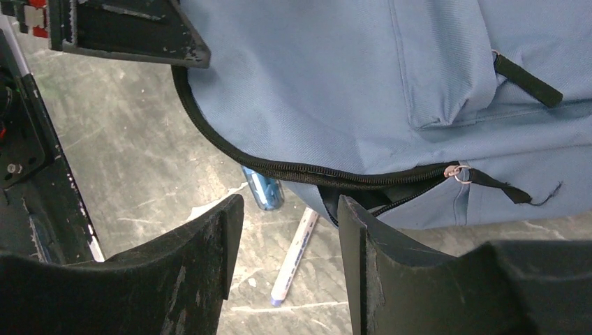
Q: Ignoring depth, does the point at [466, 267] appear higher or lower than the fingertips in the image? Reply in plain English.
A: In the image, the point at [466, 267] appears lower than the fingertips.
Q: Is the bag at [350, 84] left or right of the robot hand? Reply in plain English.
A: Relative to the end effector, the bag at [350, 84] falls on the right.
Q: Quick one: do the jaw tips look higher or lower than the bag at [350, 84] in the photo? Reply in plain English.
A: In the photo, the jaw tips appear lower than the bag at [350, 84].
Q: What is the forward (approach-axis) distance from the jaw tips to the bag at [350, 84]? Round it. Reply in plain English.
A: The fingertips would draw level with the bag at [350, 84] after a forward move of 11 centimetres.
